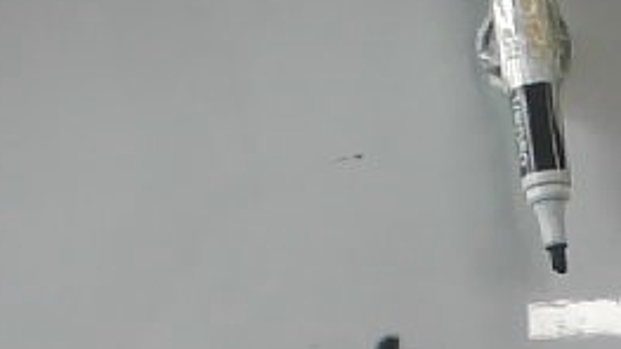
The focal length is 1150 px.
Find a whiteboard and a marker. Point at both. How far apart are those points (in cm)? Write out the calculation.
Whiteboard: at (90, 123), depth ≈ 39.1 cm
Marker: at (520, 41), depth ≈ 35.6 cm
Offset across the image ≈ 14.2 cm
Depth offset = 39.1 - 35.6 = 3.5 cm
Straight-line distance = sqrt(offset across the image^2 + depth offset^2) = sqrt(14.2^2 + 3.5^2) = 14.6 cm
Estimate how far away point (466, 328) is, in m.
0.367
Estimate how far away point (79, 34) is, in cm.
39.8
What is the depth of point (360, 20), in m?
0.390
